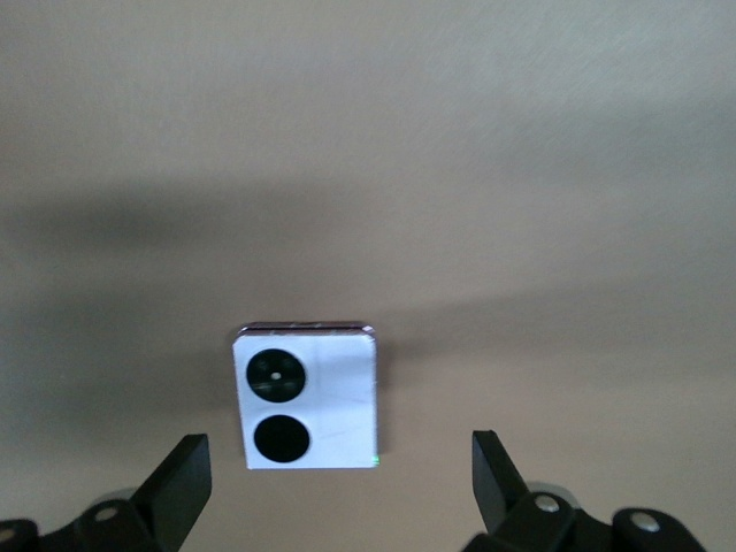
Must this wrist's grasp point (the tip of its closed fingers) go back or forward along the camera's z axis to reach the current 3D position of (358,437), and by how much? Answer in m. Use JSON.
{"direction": "forward", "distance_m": 0.075}

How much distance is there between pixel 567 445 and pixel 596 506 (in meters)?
0.051

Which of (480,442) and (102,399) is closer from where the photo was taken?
(480,442)

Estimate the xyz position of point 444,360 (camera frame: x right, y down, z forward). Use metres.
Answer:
(0.040, 0.045, 0.243)

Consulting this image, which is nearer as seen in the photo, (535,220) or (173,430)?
(535,220)

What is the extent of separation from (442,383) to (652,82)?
0.178m

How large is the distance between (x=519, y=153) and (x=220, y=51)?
144 mm

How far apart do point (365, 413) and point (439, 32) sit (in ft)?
0.612

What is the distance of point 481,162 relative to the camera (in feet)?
0.692

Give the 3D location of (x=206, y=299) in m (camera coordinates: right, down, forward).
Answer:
(-0.086, 0.011, 0.233)

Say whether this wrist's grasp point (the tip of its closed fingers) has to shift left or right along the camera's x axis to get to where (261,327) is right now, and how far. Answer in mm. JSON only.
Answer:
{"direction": "left", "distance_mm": 47}

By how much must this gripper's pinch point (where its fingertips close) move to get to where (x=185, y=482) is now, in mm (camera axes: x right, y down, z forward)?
(-44, 0, -34)

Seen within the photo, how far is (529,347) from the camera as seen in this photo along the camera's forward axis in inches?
9.44

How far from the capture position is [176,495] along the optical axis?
124 millimetres

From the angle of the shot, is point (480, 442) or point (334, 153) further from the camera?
point (334, 153)

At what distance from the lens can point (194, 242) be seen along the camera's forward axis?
0.732 ft

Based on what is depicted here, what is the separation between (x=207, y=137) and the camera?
20.8cm

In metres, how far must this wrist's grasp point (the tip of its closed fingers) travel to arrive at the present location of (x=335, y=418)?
0.074

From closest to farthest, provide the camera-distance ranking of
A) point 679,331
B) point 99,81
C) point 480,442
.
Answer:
point 480,442, point 99,81, point 679,331

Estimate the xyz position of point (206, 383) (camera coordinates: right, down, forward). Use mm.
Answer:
(-92, 59, 248)

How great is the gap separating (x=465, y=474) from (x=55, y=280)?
0.252 metres

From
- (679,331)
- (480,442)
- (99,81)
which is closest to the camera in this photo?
(480,442)

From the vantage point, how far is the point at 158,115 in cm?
20.5

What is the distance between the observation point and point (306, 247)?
0.736 ft

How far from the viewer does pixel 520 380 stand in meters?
0.246

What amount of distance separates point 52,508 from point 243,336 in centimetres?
18.2

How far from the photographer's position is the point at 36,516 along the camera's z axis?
27.6cm
